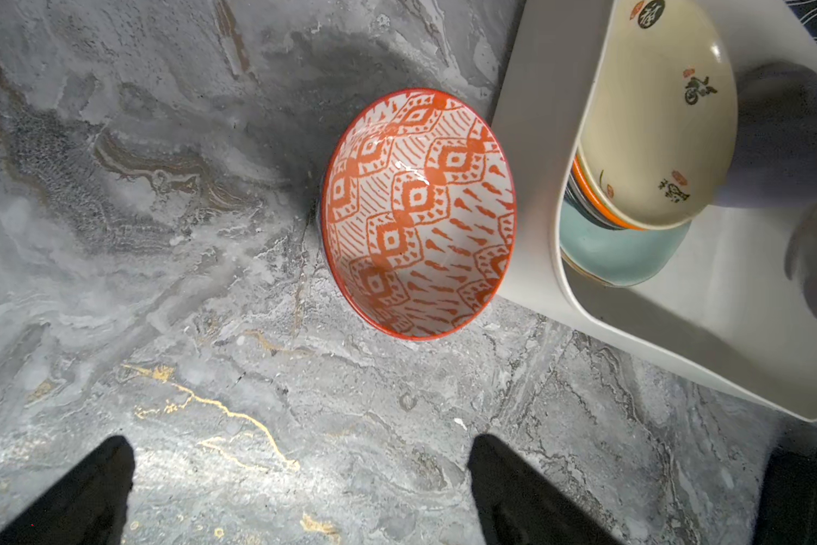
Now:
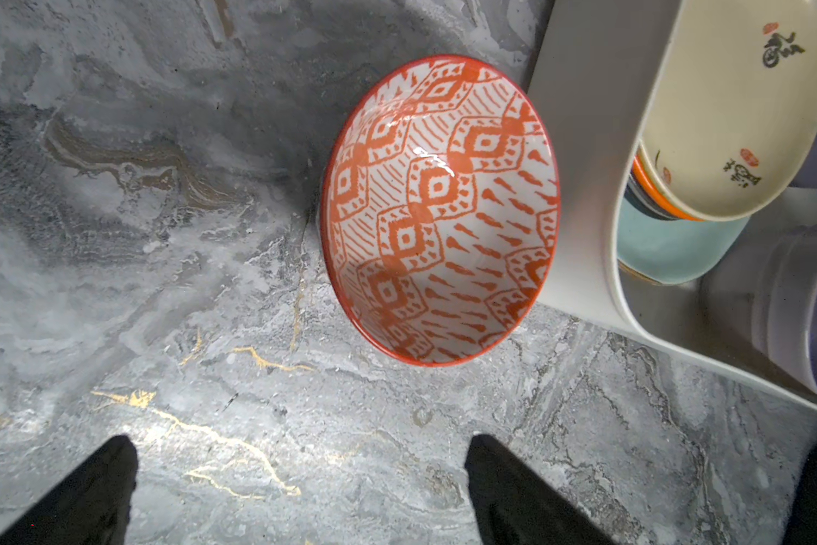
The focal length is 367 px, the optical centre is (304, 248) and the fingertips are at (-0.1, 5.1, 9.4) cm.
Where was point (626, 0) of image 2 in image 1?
[564, 48]
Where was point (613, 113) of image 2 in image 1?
[555, 135]
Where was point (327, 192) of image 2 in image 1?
[325, 197]
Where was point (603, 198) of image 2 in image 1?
[548, 202]
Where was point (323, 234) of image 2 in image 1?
[322, 232]
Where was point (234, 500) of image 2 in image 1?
[240, 470]
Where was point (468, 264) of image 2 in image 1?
[443, 262]
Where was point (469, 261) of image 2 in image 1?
[444, 258]
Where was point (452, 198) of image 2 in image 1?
[430, 206]
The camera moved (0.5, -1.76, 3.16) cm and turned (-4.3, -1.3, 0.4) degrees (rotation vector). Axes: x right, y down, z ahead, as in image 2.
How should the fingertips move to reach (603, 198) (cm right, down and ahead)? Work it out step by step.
In image 1: (548, 202)
Lens distortion: small
With the camera's turn undone = (548, 202) rotated by (4.3, 1.3, -0.4) degrees = (563, 171)
Disparity in x = 563 - 603 = -40 px
Pixels from centre = 563 - 304 = 259 px
Depth = (focal length · move right - pixels from centre · move ahead) / disparity = (367 · 0.5 - 259 · 3.16) / (-40) = (183.5 - 818.44) / (-40) = -634.94 / (-40) = 15.9 cm
Right of the camera ≈ 13.0 cm
Down from the camera ≈ -2.0 cm
Offset = (right, down, depth) - fingertips = (13.0, -2.0, 15.9) - (-0.1, 5.1, 9.4) = (13.1, -7.1, 6.5) cm
If I closed now, would that point be between the fingertips? no
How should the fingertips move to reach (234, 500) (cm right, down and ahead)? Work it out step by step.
In image 1: (240, 470)
Lens distortion: small
With the camera's turn undone = (240, 470) rotated by (4.3, 1.3, -0.4) degrees = (252, 434)
Disparity in y = 434 - 500 = -66 px
Pixels from centre = 434 - 248 = 186 px
Depth = (focal length · move down - pixels from centre · move ahead) / disparity = (367 · (-1.76) - 186 · 3.16) / (-66) = (-645.92 - 587.76) / (-66) = -1233.68 / (-66) = 18.7 cm
Right of the camera ≈ -3.6 cm
Down from the camera ≈ 12.1 cm
Offset = (right, down, depth) - fingertips = (-3.6, 12.1, 18.7) - (-0.1, 5.1, 9.4) = (-3.5, 7.0, 9.3) cm
If I closed now, would that point be between the fingertips? no
